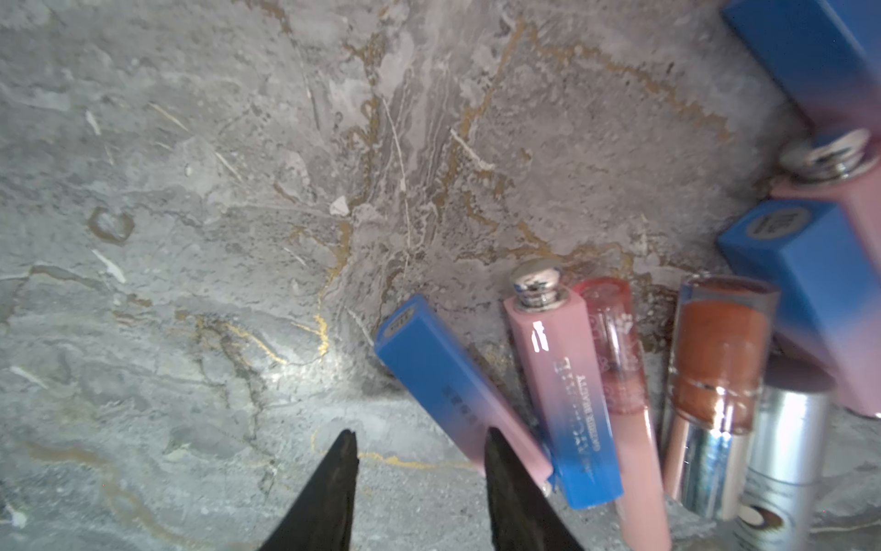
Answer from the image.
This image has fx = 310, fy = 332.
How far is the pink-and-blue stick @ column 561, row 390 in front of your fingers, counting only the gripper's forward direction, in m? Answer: 0.01
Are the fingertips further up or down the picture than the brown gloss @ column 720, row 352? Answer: down
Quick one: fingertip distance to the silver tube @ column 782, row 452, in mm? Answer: 125
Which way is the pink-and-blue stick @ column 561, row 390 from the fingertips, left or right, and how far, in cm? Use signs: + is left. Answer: -4
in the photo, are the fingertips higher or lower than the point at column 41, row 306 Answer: lower
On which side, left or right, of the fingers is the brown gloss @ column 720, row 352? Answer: right
